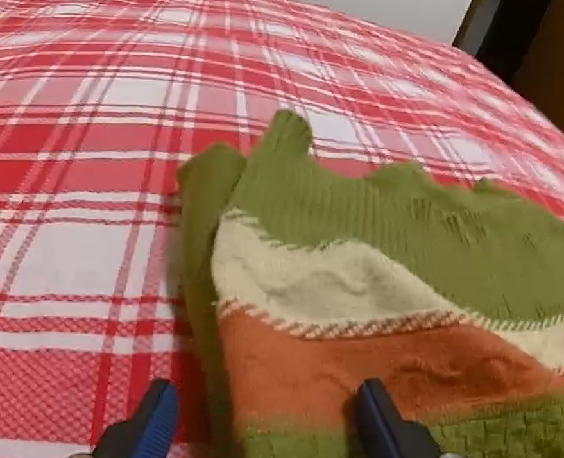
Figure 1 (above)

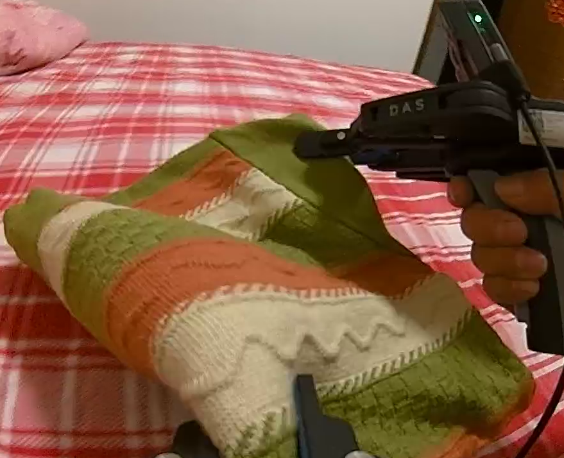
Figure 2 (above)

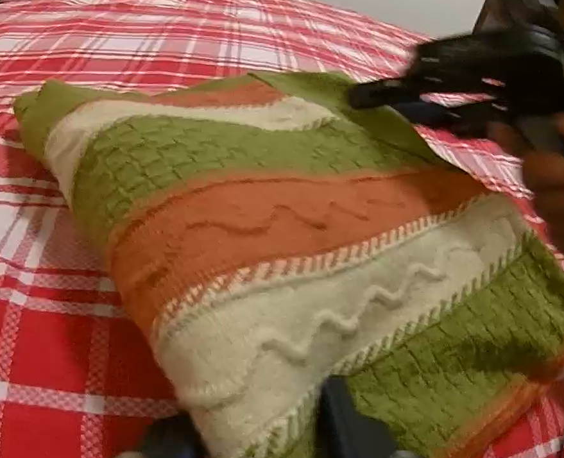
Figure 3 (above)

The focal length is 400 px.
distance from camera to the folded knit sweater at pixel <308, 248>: 125 mm
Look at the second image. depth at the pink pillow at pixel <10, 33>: 717 mm
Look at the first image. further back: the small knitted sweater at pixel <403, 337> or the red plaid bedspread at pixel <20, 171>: The red plaid bedspread
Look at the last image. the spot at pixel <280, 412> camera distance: 86 mm
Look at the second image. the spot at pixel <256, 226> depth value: 231 mm
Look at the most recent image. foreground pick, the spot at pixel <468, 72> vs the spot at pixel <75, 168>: The spot at pixel <75, 168>
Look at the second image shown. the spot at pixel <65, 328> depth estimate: 225 mm
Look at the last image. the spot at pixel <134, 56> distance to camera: 373 mm
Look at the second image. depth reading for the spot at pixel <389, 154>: 254 mm
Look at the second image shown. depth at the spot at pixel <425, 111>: 168 mm
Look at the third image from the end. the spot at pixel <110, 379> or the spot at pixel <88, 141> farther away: The spot at pixel <88, 141>
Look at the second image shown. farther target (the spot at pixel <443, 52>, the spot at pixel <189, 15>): The spot at pixel <443, 52>
